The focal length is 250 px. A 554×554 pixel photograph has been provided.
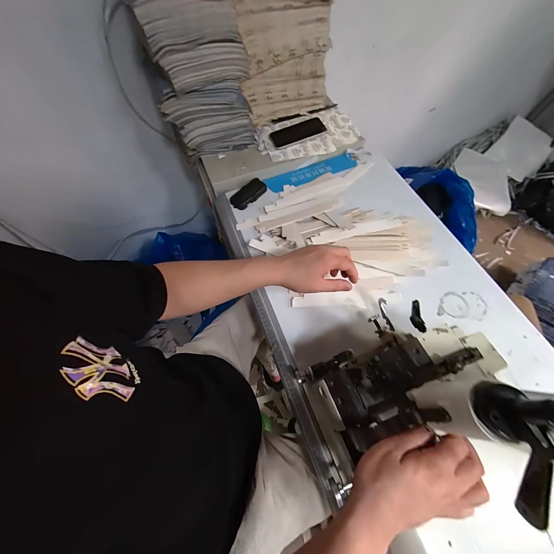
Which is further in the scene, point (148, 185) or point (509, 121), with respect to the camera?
point (509, 121)

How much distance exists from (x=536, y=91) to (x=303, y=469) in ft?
6.756

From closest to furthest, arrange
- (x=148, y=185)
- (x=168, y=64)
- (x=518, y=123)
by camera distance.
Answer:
(x=168, y=64) → (x=148, y=185) → (x=518, y=123)

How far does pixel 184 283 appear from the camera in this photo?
15.31 inches

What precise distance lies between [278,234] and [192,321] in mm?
821

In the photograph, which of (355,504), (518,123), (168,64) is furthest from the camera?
(518,123)

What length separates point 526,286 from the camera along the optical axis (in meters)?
1.078

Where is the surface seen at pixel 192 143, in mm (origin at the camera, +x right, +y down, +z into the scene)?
(-225, -358, 666)

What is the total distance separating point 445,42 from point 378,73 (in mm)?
285

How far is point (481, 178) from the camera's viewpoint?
141.5 centimetres

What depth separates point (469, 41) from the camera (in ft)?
3.306

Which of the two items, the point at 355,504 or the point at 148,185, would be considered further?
the point at 148,185

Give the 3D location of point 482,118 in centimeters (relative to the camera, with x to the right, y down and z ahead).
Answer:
(113.0, -87.1, 137.0)

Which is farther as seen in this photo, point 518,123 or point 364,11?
point 518,123

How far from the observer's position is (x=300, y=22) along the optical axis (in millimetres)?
599

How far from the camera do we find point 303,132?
2.414ft

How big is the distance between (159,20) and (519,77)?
1.657m

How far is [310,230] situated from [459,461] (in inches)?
18.94

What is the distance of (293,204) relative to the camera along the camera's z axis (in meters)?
0.673

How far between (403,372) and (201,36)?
28.40 inches

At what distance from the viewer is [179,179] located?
3.535ft

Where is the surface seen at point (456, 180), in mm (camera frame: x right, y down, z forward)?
(967, -519, 1339)

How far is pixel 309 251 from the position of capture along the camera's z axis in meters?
0.421
